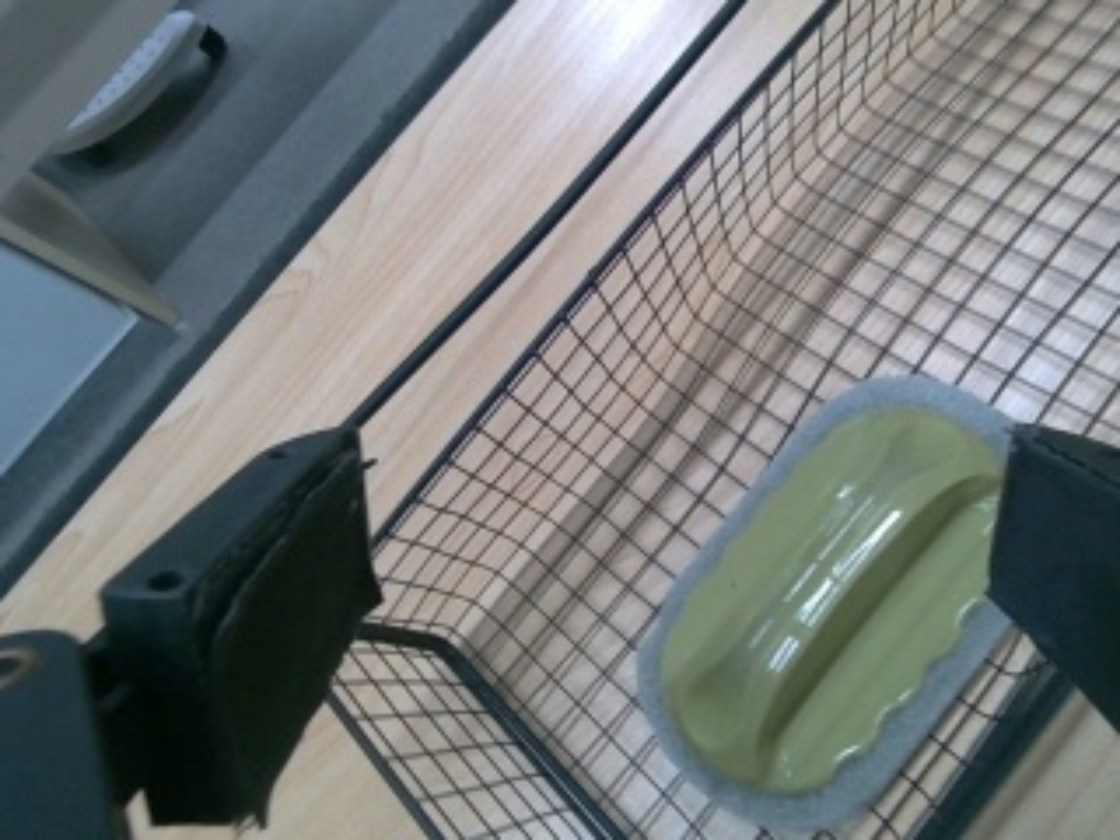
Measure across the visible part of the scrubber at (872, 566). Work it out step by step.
Real size ≈ 13.2 cm
Edges: (701, 785), (995, 411)
Size in the image = √((995 - 701)² + (785 - 411)²) = 476 px
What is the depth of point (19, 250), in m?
1.070
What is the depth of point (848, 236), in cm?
27.2
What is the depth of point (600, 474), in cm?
27.4
